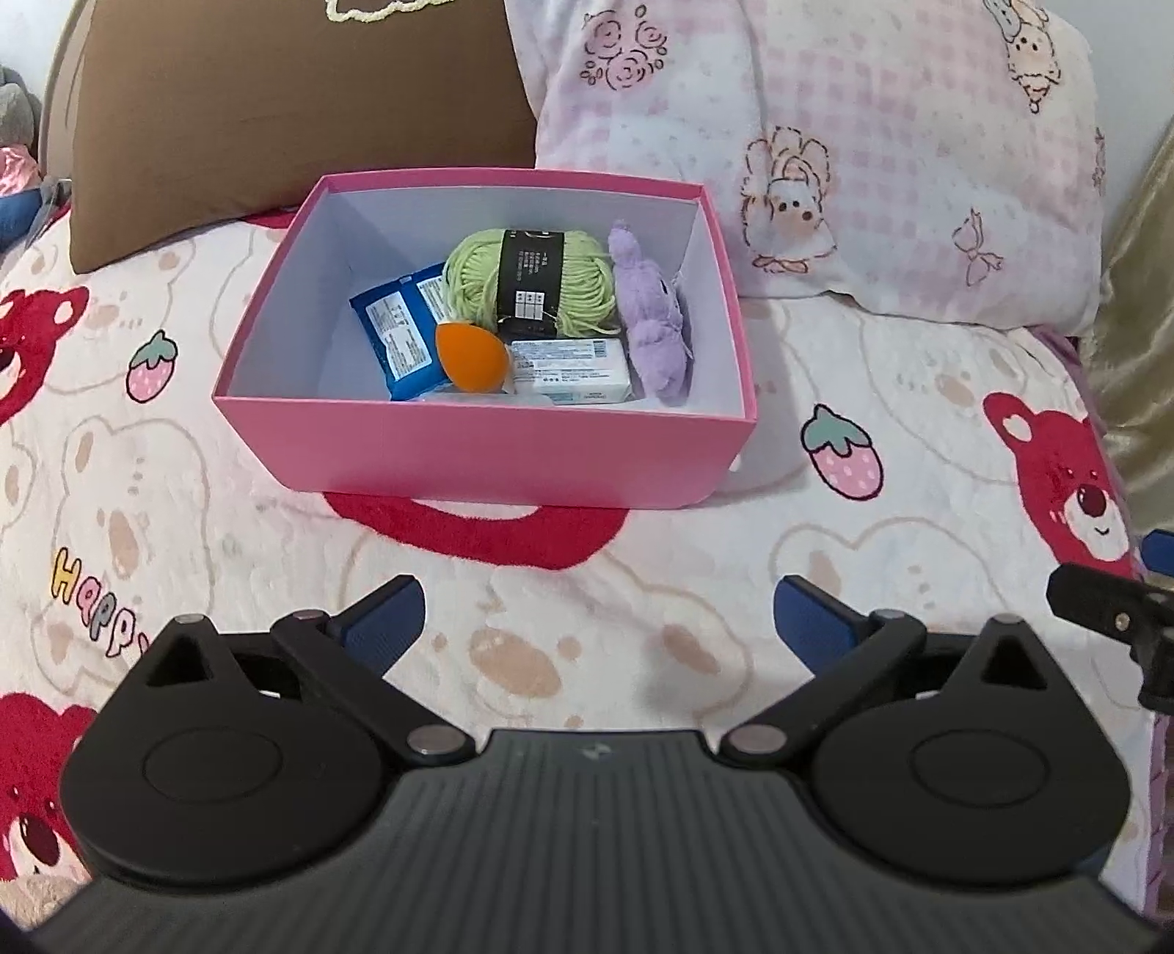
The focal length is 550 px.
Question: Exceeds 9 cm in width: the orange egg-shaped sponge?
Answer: No

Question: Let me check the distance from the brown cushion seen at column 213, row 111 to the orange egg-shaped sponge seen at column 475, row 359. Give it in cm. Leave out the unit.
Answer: 40.7

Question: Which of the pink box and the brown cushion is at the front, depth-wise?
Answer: pink box

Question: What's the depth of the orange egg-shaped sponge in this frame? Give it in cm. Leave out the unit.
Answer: 33.1

